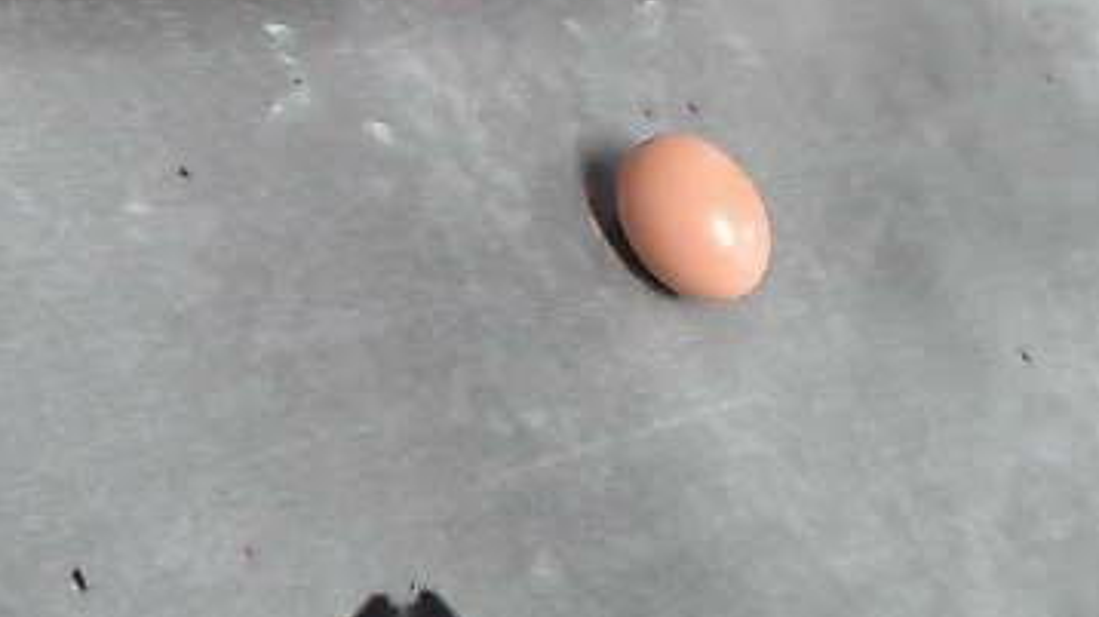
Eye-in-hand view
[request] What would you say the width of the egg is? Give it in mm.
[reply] 60 millimetres
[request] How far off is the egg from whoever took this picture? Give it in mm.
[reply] 450 millimetres
